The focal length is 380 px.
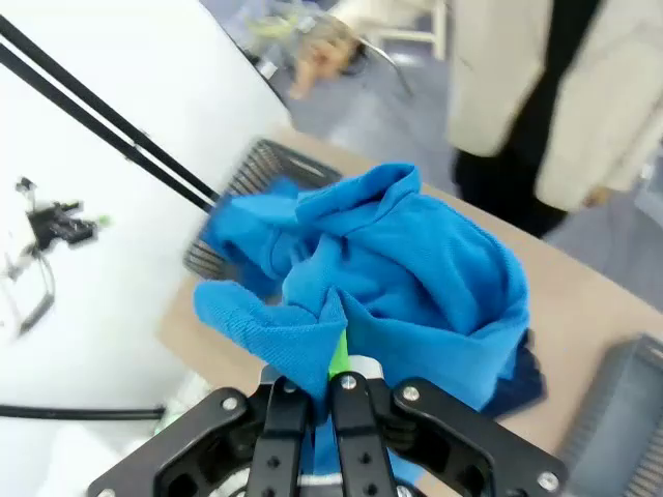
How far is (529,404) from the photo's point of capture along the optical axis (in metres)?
0.583

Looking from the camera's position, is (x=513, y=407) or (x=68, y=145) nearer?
(x=513, y=407)

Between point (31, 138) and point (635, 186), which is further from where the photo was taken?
point (635, 186)

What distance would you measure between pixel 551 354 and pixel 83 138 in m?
1.170

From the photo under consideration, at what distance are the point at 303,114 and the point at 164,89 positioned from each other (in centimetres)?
99.0

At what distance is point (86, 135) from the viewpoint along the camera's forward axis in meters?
0.794

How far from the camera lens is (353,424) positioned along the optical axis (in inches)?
3.49

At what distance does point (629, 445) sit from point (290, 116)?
2.029m

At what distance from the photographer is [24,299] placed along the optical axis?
30.76 inches

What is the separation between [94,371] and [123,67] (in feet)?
3.314

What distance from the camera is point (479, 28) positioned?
51.4 cm

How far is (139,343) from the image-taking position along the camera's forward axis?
49.32 inches

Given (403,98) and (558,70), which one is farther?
(403,98)

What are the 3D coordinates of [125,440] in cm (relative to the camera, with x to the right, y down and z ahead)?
(-88.4, 78.9, 132.2)

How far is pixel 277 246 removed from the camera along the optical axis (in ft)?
1.924

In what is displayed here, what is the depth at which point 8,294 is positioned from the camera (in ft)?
2.382

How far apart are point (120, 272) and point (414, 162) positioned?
134.9 centimetres

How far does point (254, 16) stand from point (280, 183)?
205.9 centimetres

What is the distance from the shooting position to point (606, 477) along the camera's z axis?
508 millimetres

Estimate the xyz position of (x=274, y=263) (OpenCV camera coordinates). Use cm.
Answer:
(-9.0, 1.0, 58.3)

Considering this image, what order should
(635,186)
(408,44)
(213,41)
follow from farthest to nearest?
1. (408,44)
2. (635,186)
3. (213,41)

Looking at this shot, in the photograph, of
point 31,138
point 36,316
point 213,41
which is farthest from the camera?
point 213,41

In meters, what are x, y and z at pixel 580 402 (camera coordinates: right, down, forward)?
(0.475, 0.278, 0.574)
